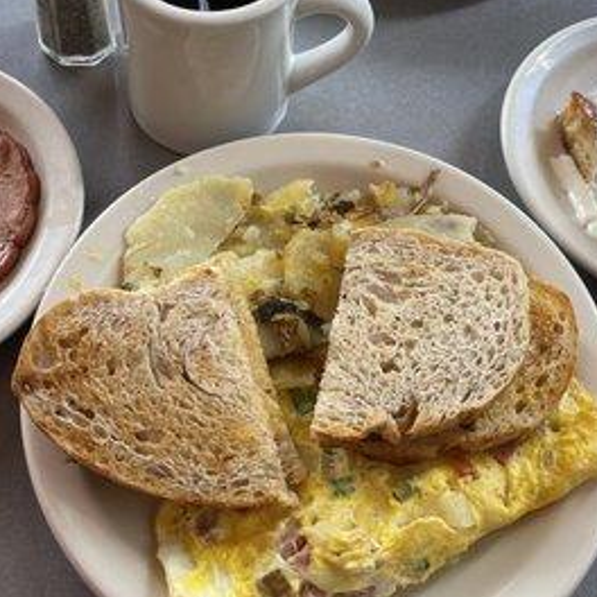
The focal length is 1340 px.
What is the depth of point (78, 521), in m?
0.466
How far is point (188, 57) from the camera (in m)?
0.558
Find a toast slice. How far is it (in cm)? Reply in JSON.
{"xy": [161, 392], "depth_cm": 49.0}
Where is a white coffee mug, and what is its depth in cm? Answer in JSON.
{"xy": [225, 44], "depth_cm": 55.0}
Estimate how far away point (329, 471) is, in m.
0.485
